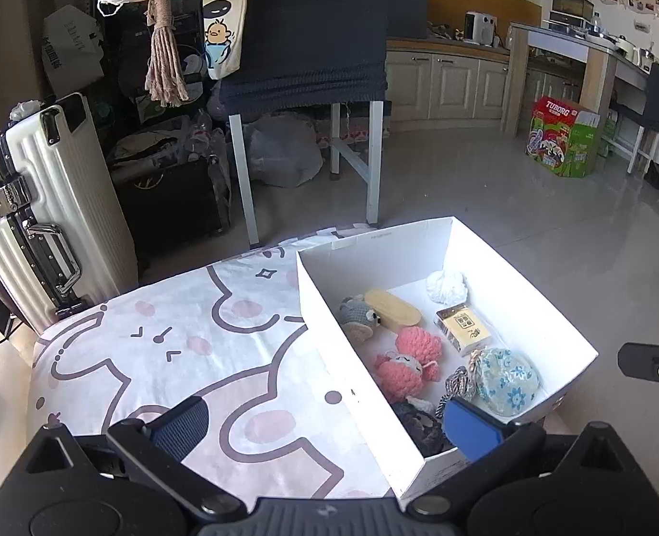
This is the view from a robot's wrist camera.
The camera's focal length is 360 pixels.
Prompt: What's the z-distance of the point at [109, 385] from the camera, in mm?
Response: 429

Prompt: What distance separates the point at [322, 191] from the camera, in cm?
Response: 113.3

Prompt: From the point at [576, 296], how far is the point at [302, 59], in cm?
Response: 84.3

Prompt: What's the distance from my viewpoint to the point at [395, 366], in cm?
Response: 39.1

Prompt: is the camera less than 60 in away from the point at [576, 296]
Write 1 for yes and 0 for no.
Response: 1

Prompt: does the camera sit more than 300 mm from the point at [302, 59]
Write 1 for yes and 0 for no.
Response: 1

